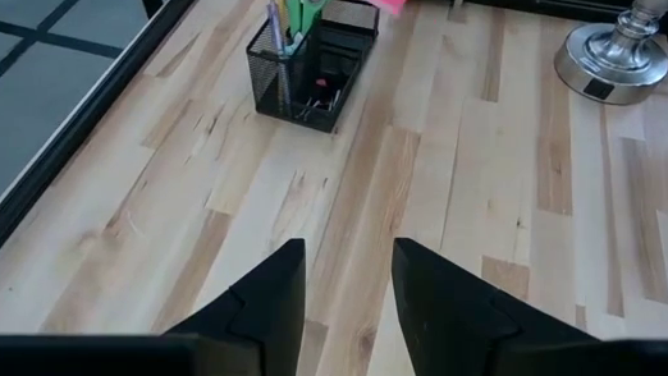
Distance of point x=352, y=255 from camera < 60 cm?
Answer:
Yes.
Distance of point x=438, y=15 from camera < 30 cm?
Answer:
No.
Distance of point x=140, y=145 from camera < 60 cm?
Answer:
Yes.
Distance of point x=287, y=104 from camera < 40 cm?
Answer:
No.
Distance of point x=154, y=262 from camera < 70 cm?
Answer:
Yes.
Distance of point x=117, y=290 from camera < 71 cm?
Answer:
Yes.
